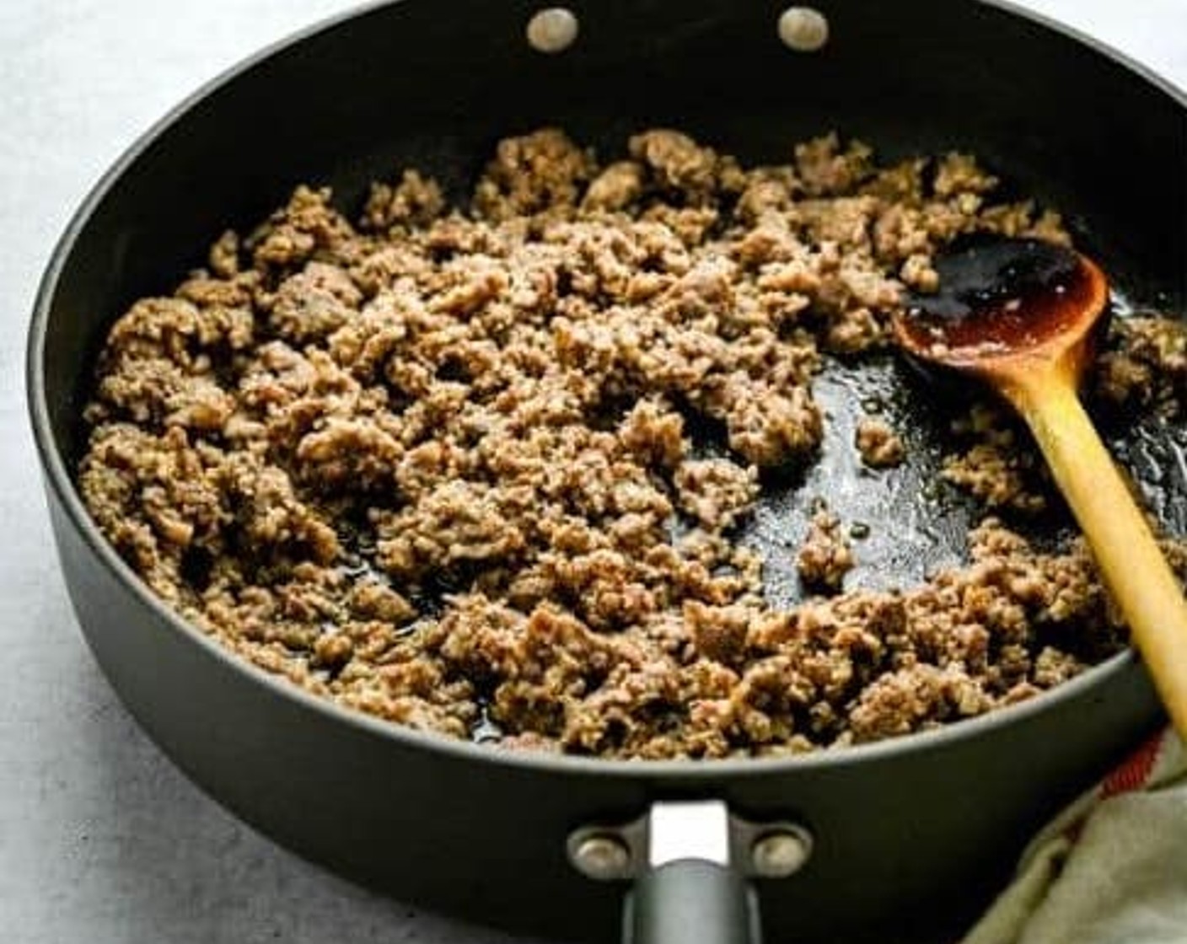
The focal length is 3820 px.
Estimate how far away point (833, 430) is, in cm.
92.6
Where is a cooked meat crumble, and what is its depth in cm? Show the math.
Location: (824, 554)
Edges: (823, 589), (825, 507)
Apparent span = sqrt((825 - 823)^2 + (589 - 507)^2) = 82 px
Real span ≈ 1.9 cm
Depth = focal length * real span / apparent span = 3820 * 1.9 / 82 = 88.5 cm
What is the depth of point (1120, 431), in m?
0.928
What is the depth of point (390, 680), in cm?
85.2
